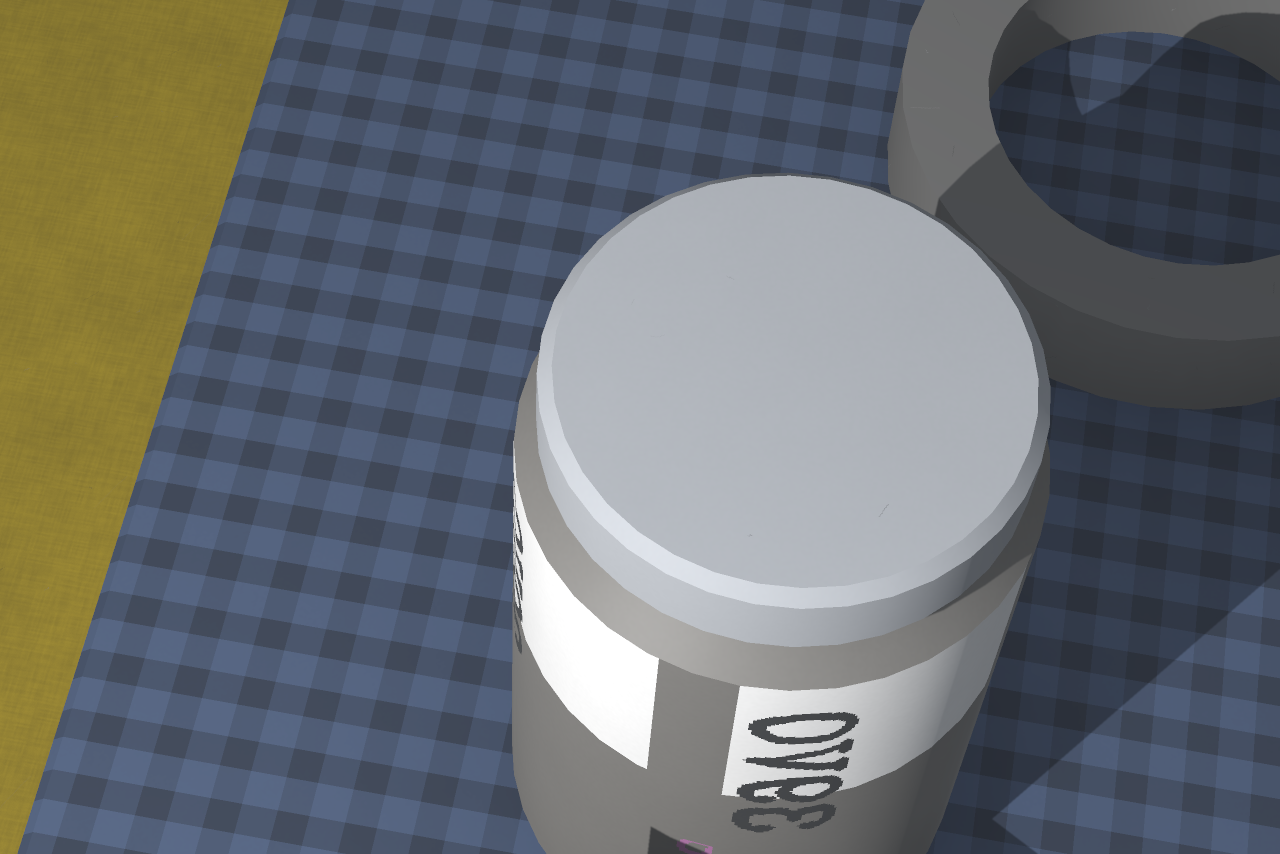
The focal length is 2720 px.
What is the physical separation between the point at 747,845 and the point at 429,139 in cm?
18.9

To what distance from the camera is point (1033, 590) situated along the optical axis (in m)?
0.50

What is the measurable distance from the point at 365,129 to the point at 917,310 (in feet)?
0.65

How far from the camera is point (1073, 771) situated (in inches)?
18.88

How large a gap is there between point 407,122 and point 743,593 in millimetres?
219

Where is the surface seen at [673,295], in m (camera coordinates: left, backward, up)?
(-0.005, -0.376, 0.018)

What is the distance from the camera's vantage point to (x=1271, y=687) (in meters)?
0.49

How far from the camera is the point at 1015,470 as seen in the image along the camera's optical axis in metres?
0.36

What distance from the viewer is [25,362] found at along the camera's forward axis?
5.237 ft

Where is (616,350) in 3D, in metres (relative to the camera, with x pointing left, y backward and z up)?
(0.003, -0.371, 0.010)

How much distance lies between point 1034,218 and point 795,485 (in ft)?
0.55

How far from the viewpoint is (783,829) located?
409 millimetres

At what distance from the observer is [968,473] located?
1.192ft

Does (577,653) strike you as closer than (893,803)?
Yes

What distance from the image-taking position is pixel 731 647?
0.37 meters

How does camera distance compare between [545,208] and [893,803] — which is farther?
[545,208]

